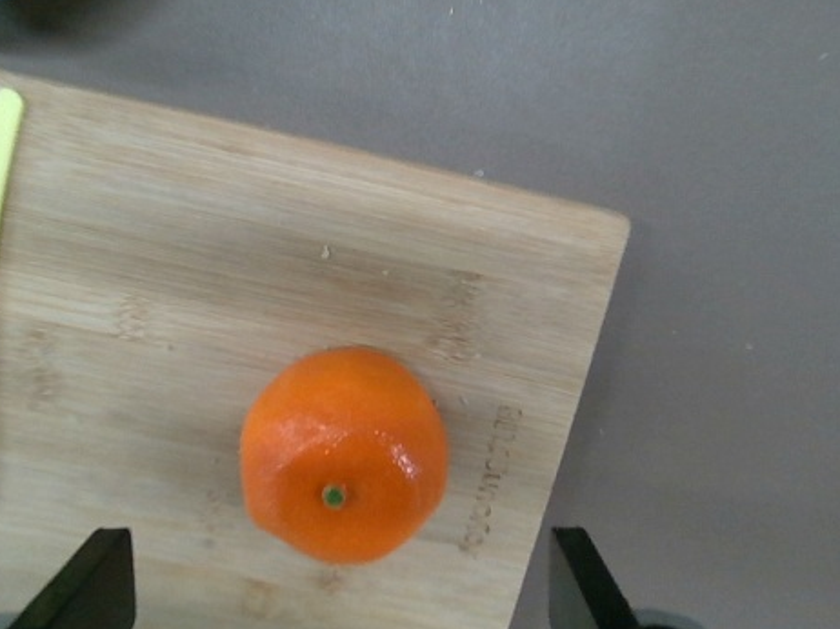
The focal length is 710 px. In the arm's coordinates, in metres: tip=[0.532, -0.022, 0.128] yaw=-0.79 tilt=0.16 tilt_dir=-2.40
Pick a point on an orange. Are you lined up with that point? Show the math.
Orange: pixel (342, 440)
Spot straight below the gripper: (356, 423)
Offset right in the image ≈ -0.004 m
Offset up in the image ≈ -0.005 m
Image right, in the arm's axes = (cos(yaw), sin(yaw)) = (cos(-0.79), sin(-0.79)) = (0.704, -0.710)
Image up, in the arm's axes = (-sin(yaw), cos(yaw)) = (0.710, 0.704)
Move = offset right × image right + offset up × image up = -0.004 × (0.704, -0.710) + (-0.005) × (0.710, 0.704) = (-0.006, -0.001) m
Goal = tip + move = (0.532, -0.022) + (-0.006, -0.001) = (0.526, -0.023) m
Distance to move = √((-0.006)² + (-0.001)²) = 0.006 m
Lined up (within 0.02 m)? 0.006 < 0.02, so yes
